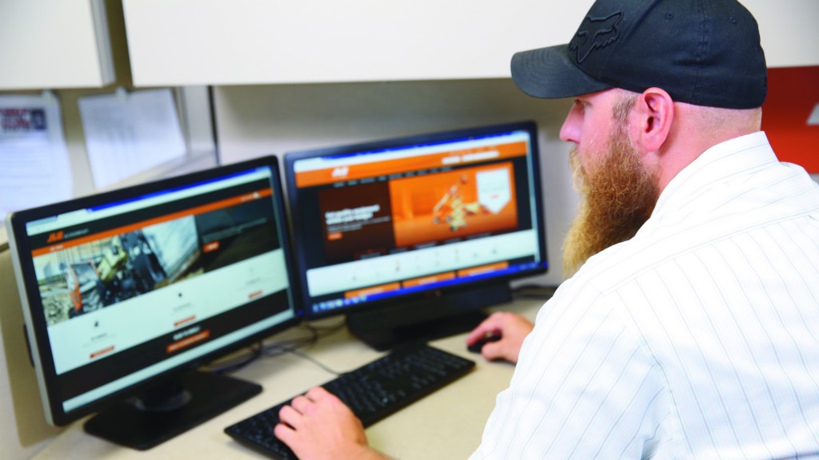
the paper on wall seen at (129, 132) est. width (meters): 0.20
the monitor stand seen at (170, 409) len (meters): 0.31
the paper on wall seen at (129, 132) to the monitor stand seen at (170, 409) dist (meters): 0.68
